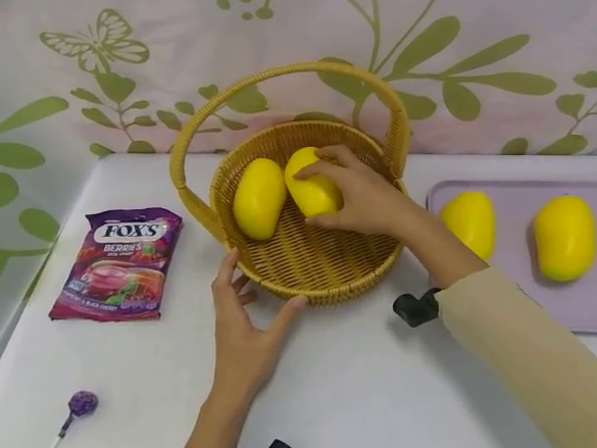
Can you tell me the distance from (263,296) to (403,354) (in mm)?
180

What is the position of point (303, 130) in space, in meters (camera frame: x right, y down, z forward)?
(0.008, -0.144, 0.656)

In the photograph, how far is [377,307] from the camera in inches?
22.23

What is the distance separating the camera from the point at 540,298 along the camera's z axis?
511mm

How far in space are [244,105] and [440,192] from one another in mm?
287

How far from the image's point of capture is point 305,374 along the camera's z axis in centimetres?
52.5

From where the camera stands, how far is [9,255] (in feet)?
2.042

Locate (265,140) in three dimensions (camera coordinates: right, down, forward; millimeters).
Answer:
(-44, -126, 645)

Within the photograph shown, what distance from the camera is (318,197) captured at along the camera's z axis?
55.0cm

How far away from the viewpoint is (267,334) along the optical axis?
50.1 cm

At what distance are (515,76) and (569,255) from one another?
0.235 meters

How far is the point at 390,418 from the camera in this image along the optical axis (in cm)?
49.5

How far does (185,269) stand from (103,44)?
306 millimetres

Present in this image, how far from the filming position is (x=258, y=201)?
1.933ft

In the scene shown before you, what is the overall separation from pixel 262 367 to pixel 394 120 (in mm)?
314

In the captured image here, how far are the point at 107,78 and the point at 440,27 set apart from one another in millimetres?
400

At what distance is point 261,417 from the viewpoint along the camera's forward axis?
505 millimetres

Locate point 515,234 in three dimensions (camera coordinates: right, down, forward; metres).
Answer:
(0.268, 0.015, 0.572)
